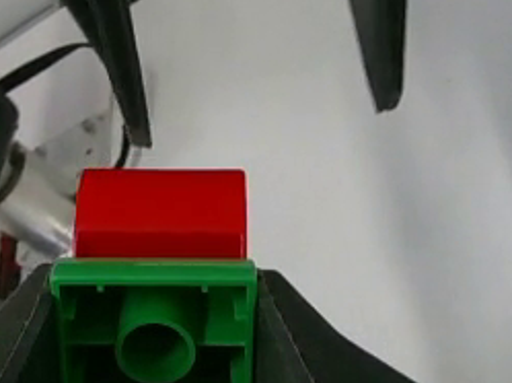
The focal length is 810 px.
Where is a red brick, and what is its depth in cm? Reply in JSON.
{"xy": [159, 215], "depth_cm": 14.7}
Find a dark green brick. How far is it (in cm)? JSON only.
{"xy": [155, 381], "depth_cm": 12.9}
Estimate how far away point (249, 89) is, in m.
0.639
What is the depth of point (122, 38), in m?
0.213
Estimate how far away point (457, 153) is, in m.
0.487
